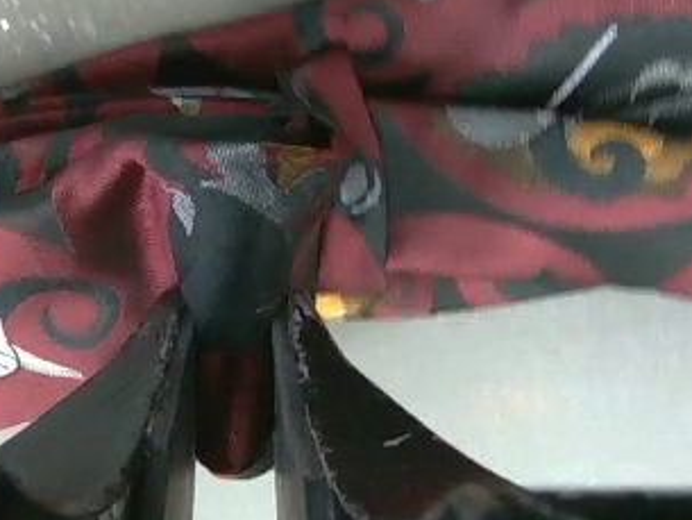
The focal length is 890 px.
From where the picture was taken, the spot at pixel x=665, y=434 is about 195 mm away.
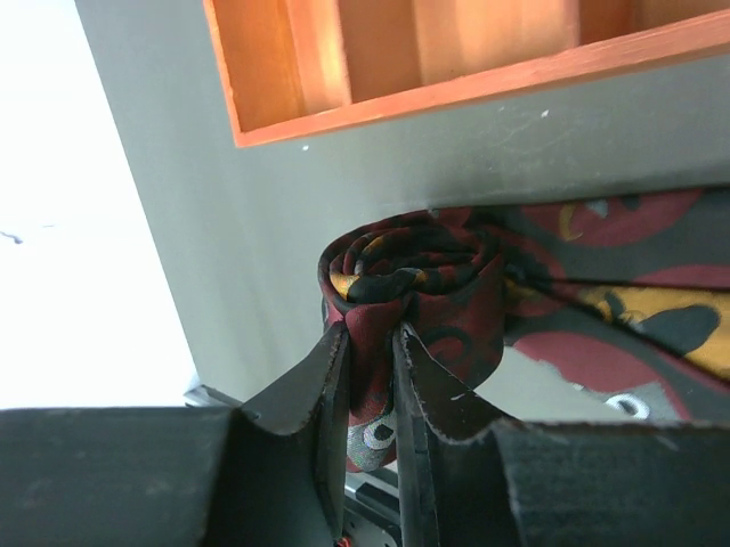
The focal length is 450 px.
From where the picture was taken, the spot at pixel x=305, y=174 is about 280 mm away.
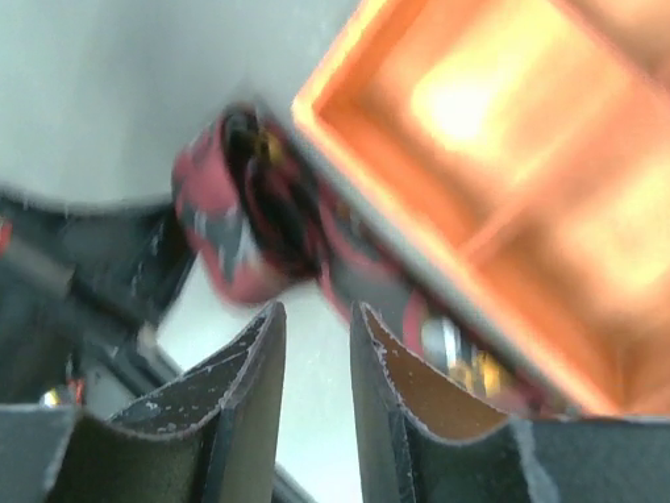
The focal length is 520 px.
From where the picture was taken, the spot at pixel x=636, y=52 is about 185 mm away.
